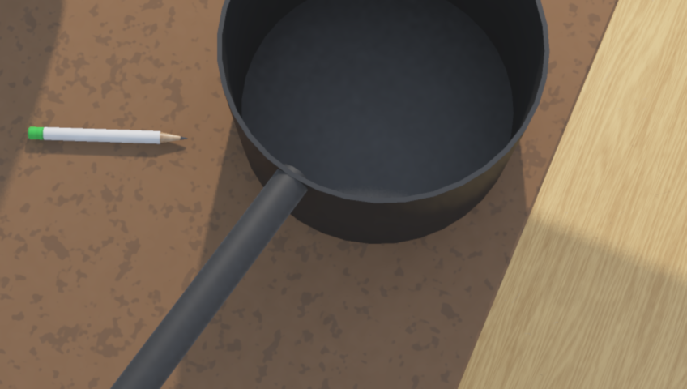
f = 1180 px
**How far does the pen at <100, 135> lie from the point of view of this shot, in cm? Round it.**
80 cm.

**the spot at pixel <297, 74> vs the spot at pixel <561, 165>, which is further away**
The spot at pixel <561, 165>.

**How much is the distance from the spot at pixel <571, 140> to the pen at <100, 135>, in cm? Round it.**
92 cm.

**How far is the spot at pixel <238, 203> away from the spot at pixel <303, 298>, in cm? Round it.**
8 cm.

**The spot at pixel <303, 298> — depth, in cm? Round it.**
78 cm.

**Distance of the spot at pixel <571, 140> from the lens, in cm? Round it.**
159 cm.

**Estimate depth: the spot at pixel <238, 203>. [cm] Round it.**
80 cm.

